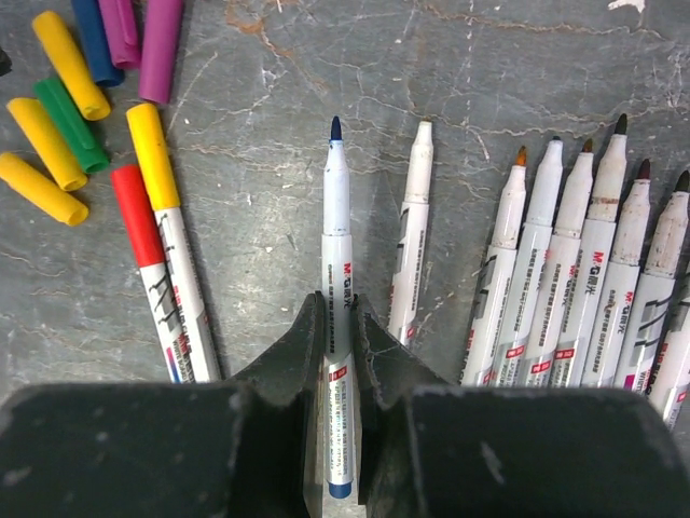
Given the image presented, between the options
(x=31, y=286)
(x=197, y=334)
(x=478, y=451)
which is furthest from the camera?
(x=31, y=286)

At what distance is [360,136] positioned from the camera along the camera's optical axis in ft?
0.53

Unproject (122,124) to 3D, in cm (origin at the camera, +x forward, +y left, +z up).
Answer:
(17.7, 9.5, 5.8)

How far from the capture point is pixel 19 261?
0.20 meters

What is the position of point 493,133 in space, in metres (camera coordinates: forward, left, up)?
(0.152, -0.054, 0.046)

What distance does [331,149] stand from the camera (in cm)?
13.2

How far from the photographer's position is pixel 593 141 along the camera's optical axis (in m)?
0.15

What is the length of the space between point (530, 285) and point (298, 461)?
0.402ft

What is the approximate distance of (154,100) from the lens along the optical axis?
0.16 meters

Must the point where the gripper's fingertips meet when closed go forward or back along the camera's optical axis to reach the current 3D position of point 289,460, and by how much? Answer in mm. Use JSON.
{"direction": "back", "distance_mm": 107}

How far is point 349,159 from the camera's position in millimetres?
163

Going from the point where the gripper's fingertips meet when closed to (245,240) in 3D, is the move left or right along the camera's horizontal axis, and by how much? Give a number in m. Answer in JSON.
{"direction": "left", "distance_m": 0.040}

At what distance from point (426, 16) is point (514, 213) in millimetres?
77

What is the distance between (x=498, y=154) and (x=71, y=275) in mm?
193

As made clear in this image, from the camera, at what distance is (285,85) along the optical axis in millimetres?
163

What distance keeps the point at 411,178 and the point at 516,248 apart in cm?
4.6

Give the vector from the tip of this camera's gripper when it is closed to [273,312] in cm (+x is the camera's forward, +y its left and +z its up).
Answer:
(2.9, 2.8, -0.5)

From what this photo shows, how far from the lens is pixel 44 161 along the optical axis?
6.97 inches

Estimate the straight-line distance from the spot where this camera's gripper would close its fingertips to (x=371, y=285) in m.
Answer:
0.02

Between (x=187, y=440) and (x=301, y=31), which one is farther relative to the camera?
(x=301, y=31)

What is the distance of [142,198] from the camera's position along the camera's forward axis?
6.83 inches

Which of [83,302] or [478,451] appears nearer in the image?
[478,451]

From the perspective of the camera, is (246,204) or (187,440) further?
(246,204)

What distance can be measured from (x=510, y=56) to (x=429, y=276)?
8.4 centimetres

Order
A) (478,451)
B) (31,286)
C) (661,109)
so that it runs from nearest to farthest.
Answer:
(478,451), (661,109), (31,286)

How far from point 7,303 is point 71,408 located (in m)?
0.22

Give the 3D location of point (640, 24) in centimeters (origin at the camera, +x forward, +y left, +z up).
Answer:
(13.9, -9.8, 7.8)
